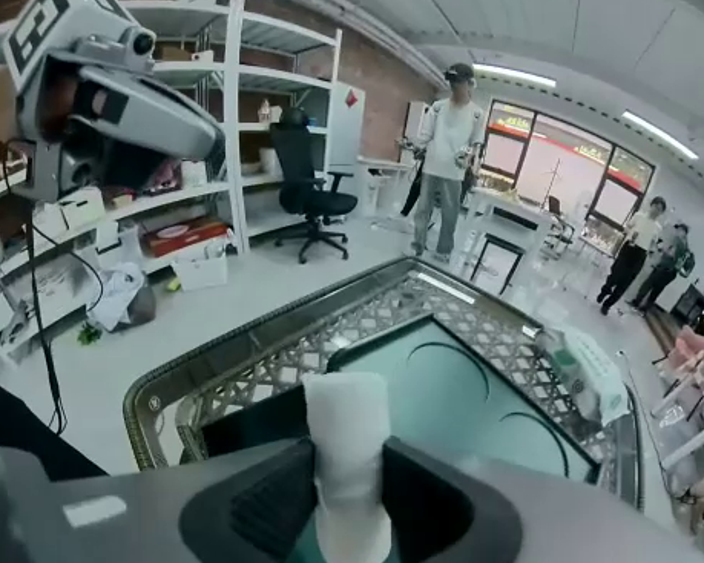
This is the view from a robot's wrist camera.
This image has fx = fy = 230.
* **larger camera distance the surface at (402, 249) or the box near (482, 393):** the surface at (402, 249)
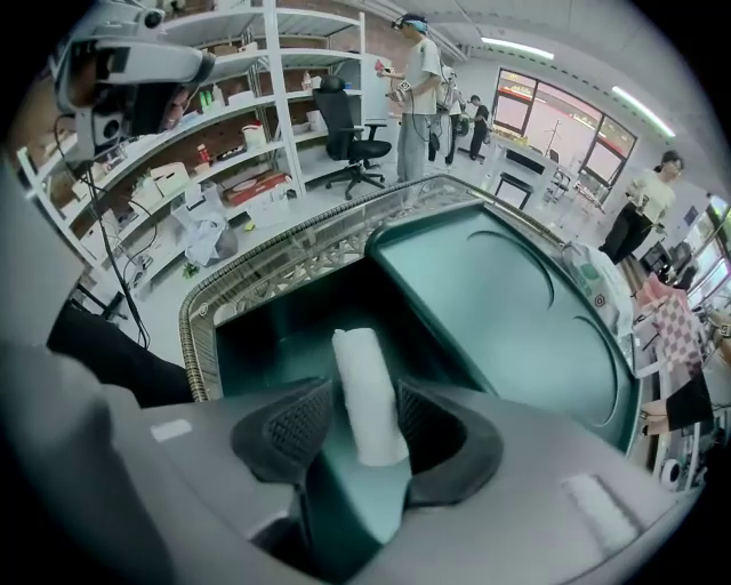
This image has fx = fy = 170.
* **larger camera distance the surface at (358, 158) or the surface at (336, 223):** the surface at (358, 158)
